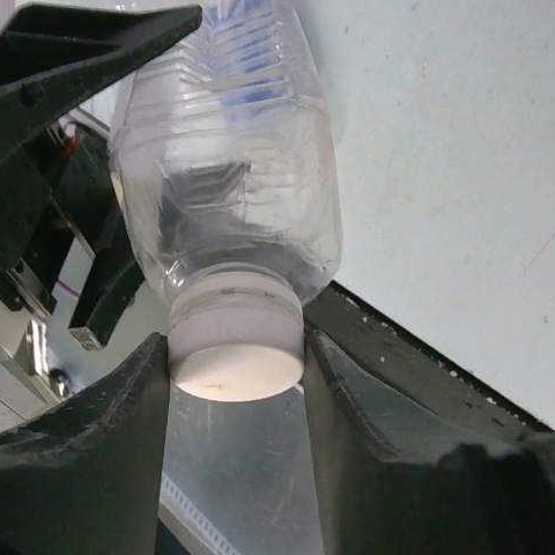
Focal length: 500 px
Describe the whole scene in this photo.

A clear plastic bottle with a white cap is seen close up, with its cap between the dark fingers of a gripper. A pale, flat surface with a dark edge fills the right side. Black mechanical parts are visible on the left, and a grey surface lies below.

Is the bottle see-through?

Yes, it's clear plastic.

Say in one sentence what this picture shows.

The picture shows a close view of a gripper's dark fingers around the cap of a clear plastic bottle, beside a pale surface.

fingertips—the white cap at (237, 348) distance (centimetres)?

Roughly 1.4 cm

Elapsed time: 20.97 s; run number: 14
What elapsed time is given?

20.97 s

